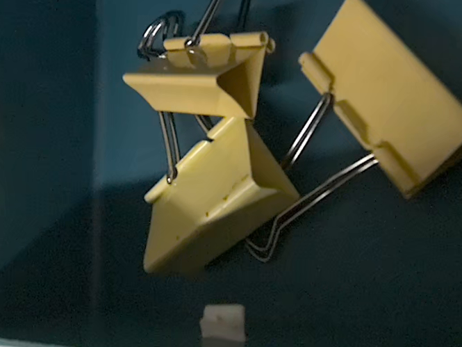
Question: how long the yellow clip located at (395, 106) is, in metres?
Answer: 0.049

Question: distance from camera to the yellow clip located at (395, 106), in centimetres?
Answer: 12.7

